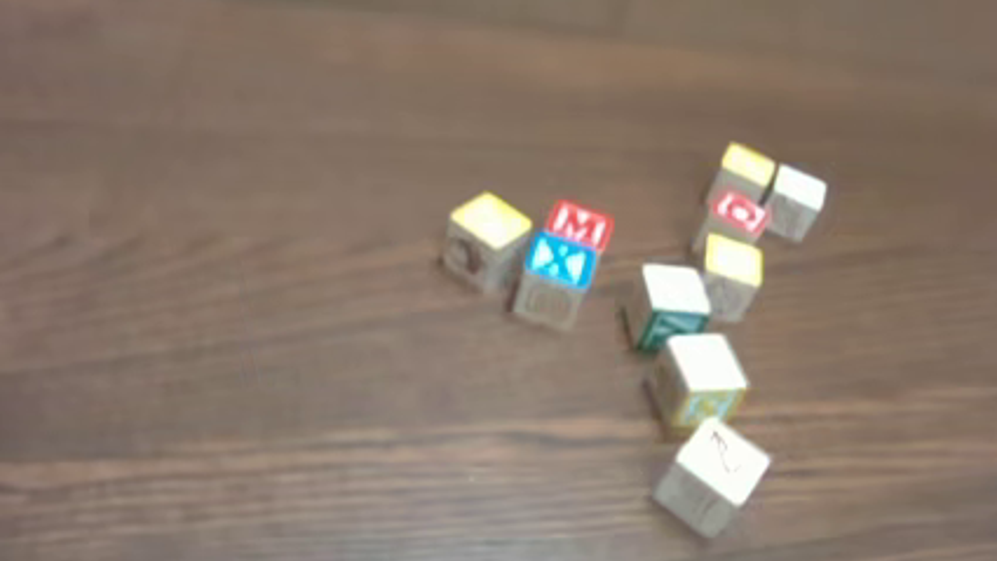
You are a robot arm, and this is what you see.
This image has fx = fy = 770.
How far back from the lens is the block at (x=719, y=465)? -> Looks like 29.9 centimeters.
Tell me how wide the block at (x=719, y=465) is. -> My estimate is 3.2 centimeters.
